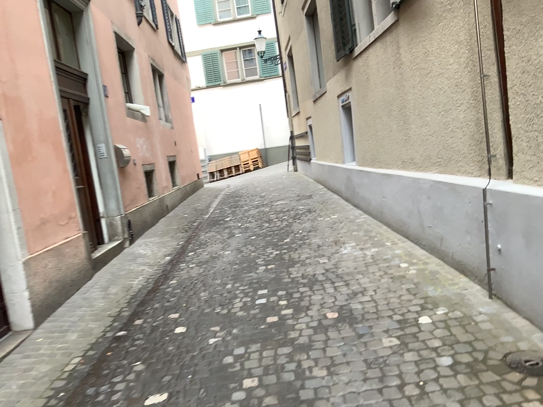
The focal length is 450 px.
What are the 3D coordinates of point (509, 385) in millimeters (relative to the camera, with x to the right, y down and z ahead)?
(1205, 906, 2244)

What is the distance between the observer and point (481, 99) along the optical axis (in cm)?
318

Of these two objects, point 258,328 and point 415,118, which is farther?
point 415,118

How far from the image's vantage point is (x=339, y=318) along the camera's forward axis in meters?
3.26

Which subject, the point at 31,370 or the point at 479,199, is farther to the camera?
the point at 479,199

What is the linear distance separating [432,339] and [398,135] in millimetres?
2662

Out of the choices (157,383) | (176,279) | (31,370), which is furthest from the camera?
(176,279)

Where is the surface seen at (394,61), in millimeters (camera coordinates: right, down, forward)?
(1291, -1439, 4562)

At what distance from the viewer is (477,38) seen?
3.10 m

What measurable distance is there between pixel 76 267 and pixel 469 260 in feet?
11.7

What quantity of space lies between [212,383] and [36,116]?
3.12m

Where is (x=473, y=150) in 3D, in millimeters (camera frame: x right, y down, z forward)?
(1566, -404, 3428)

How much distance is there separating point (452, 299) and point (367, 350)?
90 cm

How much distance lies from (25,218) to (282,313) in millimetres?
2374

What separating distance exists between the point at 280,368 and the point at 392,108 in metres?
3.22

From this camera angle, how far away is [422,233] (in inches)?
187

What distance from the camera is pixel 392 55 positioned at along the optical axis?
4570mm

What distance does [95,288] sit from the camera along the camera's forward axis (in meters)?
4.73

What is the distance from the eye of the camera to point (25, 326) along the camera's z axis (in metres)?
3.71

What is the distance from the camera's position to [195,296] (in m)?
4.19

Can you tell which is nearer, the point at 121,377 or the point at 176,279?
the point at 121,377

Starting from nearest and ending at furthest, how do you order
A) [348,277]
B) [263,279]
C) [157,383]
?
[157,383] → [348,277] → [263,279]

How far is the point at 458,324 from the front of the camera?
9.50 ft
